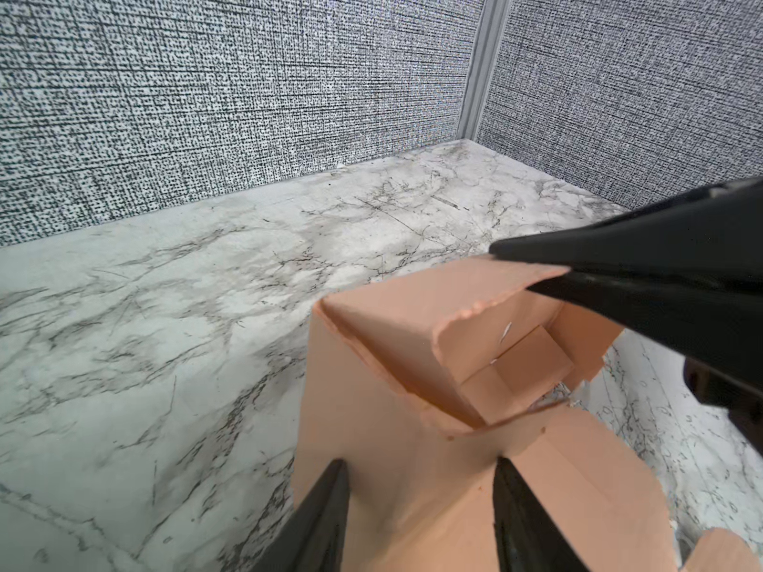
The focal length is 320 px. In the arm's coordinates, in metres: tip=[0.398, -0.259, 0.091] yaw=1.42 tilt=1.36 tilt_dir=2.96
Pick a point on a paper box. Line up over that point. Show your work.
Paper box: pixel (393, 396)
Where the gripper would land: (416, 478)
Offset right in the image ≈ -0.011 m
Offset up in the image ≈ -0.002 m
Image right, in the arm's axes = (cos(yaw), sin(yaw)) = (cos(1.42), sin(1.42)) = (0.150, 0.989)
Image up, in the arm's axes = (-sin(yaw), cos(yaw)) = (-0.989, 0.150)
Move = offset right × image right + offset up × image up = -0.011 × (0.150, 0.989) + (-0.002) × (-0.989, 0.150) = (0.000, -0.011) m
New position = tip + move = (0.398, -0.259) + (0.000, -0.011) = (0.398, -0.270) m
Distance to move = √(0.000² + (-0.011)²) = 0.011 m
Lined up before moving (within 0.02 m)? 0.011 < 0.02, so yes
